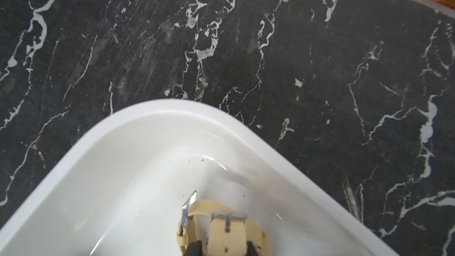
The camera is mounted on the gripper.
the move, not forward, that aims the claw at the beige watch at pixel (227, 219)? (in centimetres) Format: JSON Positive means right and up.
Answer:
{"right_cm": 0.1, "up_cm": 2.2}
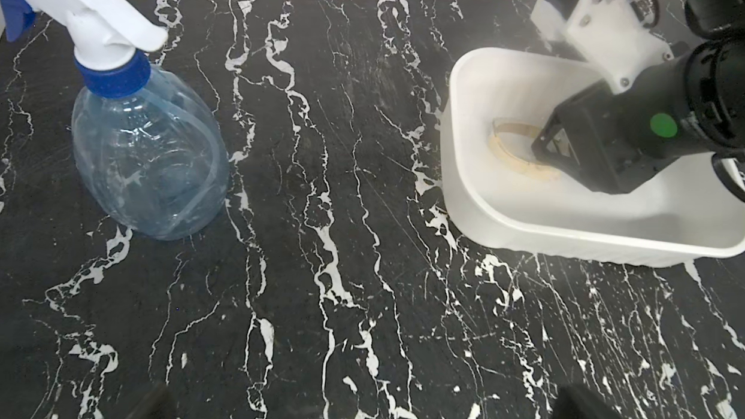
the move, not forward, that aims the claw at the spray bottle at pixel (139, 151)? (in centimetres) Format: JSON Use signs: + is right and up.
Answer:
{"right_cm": -12.4, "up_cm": 0.0}
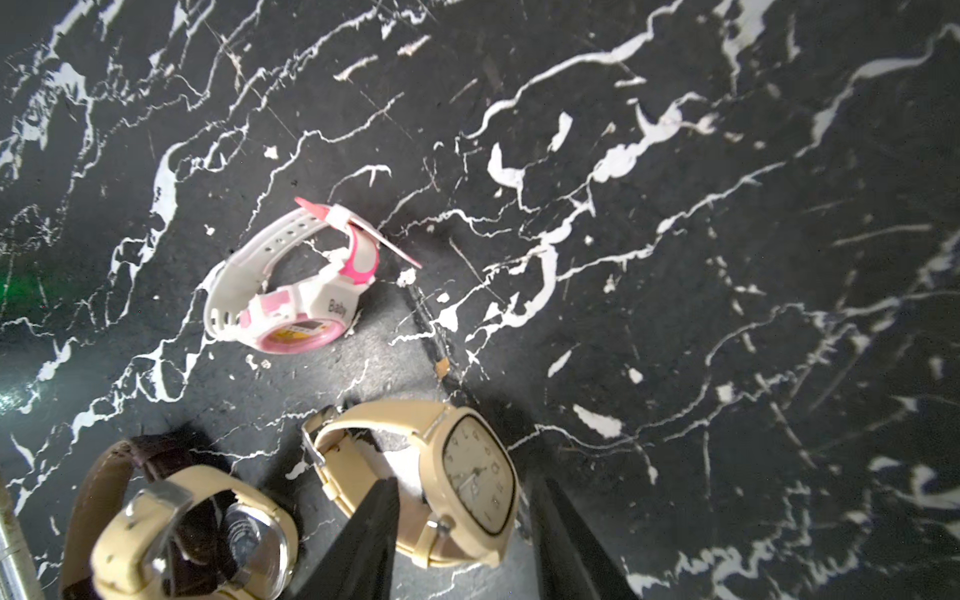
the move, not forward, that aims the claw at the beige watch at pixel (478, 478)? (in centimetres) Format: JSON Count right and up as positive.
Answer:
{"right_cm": 0.2, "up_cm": 0.3}
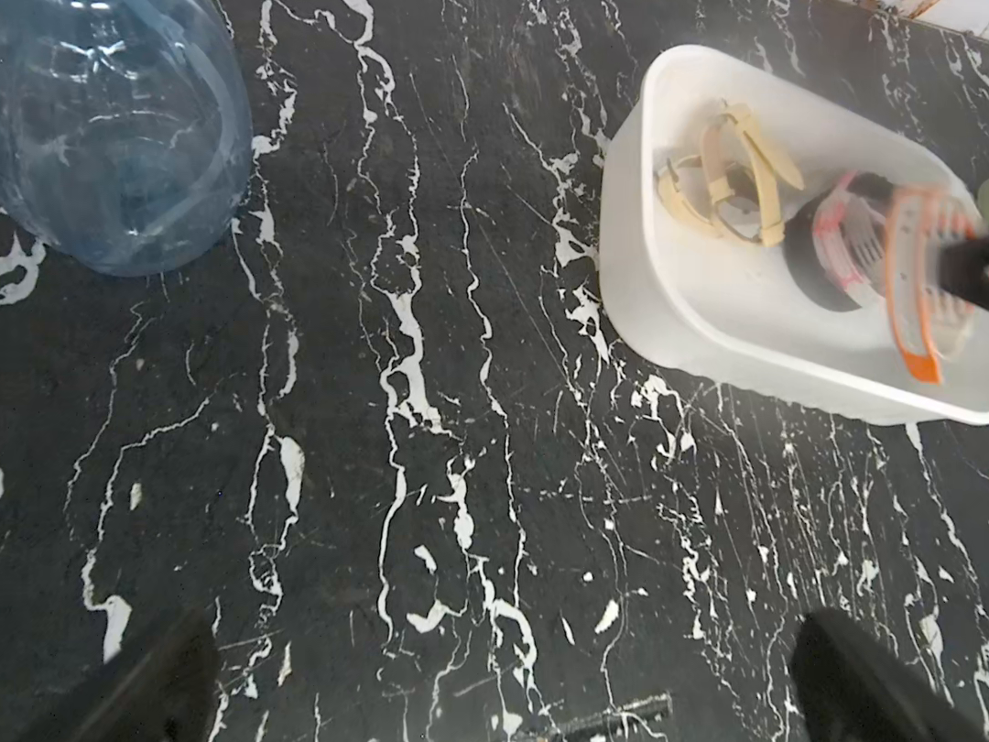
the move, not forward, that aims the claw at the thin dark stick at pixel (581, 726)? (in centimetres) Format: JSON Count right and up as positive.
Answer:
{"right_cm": 3.0, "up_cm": -17.2}
